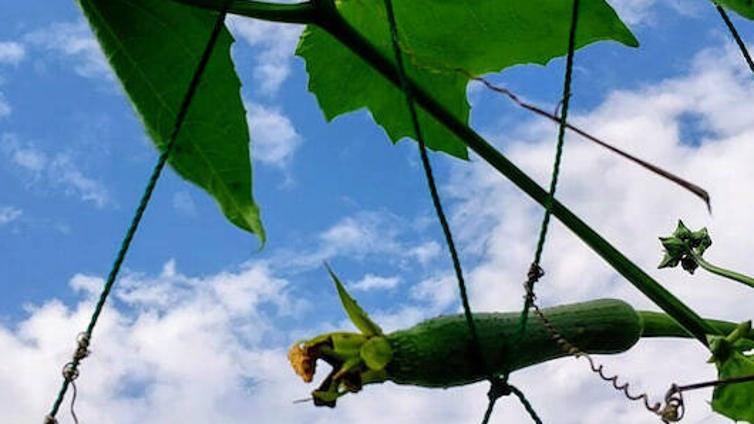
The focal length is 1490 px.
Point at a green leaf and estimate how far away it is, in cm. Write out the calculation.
Location: (445, 44)
Edges: (309, 71), (612, 10)
Apparent size = √((612 - 309)² + (71 - 10)²) = 309 px
Actual size ≈ 11.7 cm
Depth = focal length · actual size / apparent size = 1490 · 11.7 / 309 = 56.4 cm
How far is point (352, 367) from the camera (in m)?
0.473
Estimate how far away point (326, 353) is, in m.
0.475
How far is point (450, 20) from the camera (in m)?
0.556
